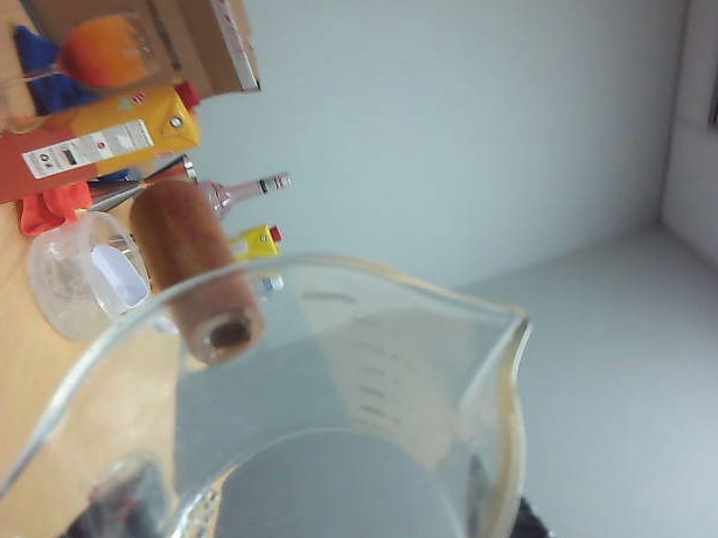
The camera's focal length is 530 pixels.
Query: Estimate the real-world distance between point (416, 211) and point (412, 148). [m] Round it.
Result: It's about 0.3 metres.
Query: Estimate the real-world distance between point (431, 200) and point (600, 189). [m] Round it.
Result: It's about 0.8 metres.
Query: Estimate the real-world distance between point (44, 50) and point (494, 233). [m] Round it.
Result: It's about 1.9 metres.
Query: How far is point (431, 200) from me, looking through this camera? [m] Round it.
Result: Point (431, 200) sits about 2.2 metres away.
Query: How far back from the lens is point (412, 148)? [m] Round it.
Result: Roughly 2.0 metres.
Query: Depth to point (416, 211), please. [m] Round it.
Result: 2.2 metres.
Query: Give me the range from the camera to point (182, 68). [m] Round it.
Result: The camera is 0.9 metres from point (182, 68).
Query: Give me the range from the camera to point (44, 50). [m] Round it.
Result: Point (44, 50) sits about 0.8 metres away.
